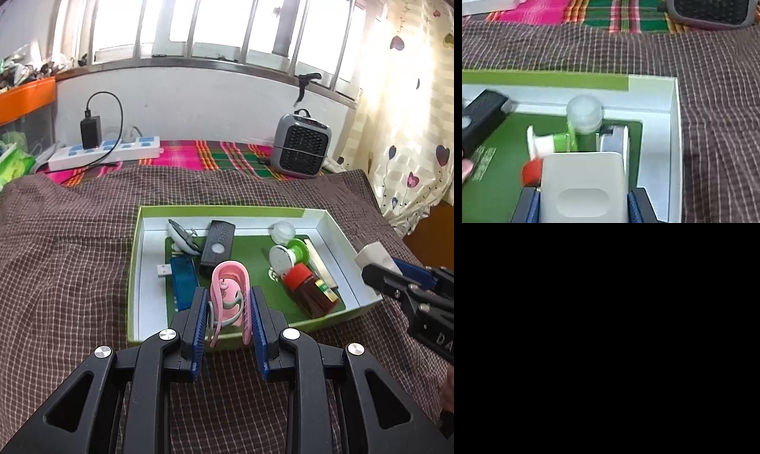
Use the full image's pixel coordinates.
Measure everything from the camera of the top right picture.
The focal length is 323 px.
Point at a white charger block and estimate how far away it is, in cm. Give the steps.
Position in the image: (585, 221)
Edges: (539, 210), (626, 207)
Span in the image = sqrt((626 - 539)^2 + (210 - 207)^2) = 87 px
Actual span: about 3.0 cm
Distance from the camera = focal length * actual span / span in the image = 323 * 3.0 / 87 = 11.1 cm
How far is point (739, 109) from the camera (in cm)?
25.6
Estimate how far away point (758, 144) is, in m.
0.23
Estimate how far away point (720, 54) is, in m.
0.30
